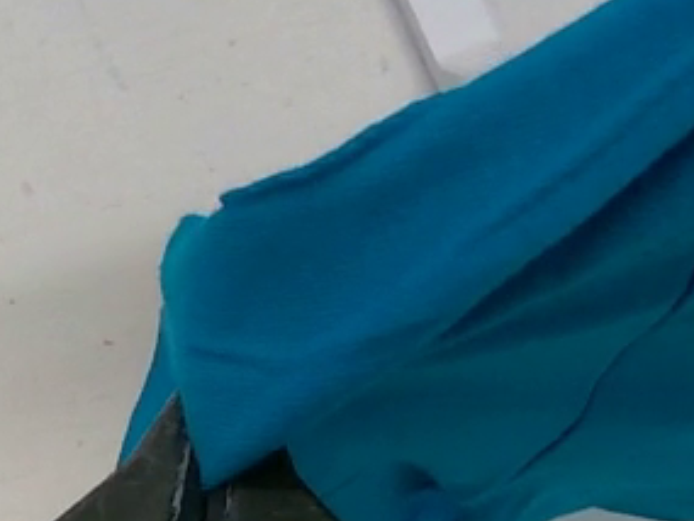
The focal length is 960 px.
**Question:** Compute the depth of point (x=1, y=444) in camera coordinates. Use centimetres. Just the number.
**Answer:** 38.9

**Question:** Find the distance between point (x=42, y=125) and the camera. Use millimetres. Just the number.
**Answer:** 431

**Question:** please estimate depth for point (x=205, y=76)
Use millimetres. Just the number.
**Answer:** 434

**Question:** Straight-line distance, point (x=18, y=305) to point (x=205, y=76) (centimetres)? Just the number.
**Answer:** 13.3

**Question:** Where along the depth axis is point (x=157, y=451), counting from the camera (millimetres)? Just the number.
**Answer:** 113

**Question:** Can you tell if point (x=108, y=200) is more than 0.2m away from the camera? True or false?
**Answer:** True

